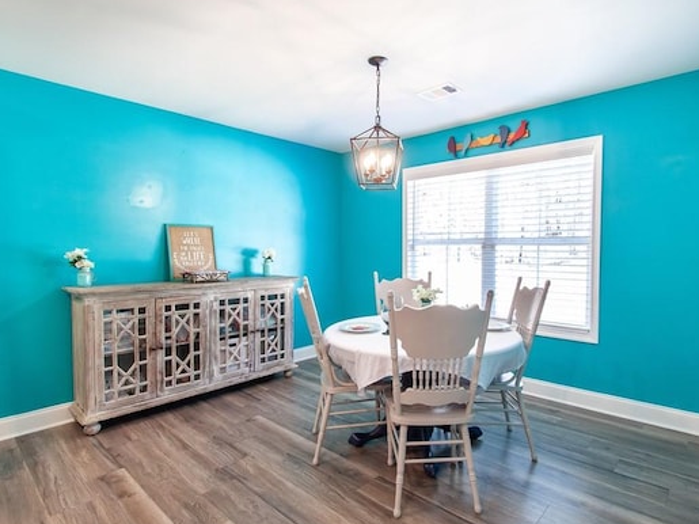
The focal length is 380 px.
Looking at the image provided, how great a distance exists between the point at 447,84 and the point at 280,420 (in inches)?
113

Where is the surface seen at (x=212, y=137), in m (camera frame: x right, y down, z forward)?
(-1.34, -1.23, 3.88)

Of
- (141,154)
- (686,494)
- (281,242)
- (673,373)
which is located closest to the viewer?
(686,494)

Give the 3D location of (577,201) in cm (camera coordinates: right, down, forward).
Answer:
(192, -51, 313)

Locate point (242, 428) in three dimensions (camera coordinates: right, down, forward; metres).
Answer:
(-0.78, 1.23, 2.88)

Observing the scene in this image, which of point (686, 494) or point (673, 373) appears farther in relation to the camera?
point (673, 373)

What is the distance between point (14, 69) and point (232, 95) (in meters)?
1.43

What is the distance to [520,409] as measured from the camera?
2332mm

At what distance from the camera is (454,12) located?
78.3 inches

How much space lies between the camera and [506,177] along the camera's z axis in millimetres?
3546

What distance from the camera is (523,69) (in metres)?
2.61

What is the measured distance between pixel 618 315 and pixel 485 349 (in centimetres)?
157

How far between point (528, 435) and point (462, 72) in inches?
96.5

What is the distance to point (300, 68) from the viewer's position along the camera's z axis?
2.65m

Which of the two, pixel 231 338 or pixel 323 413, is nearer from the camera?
pixel 323 413

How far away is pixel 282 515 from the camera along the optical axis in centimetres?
193

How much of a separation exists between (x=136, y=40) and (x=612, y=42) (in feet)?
9.35

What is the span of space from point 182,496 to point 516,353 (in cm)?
201

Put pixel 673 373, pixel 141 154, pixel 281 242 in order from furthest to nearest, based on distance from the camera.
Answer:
pixel 281 242 > pixel 141 154 > pixel 673 373

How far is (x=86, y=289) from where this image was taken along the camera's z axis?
2.80 m

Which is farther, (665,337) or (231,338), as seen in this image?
(231,338)

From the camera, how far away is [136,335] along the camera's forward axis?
299cm

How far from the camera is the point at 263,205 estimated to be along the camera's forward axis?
169 inches
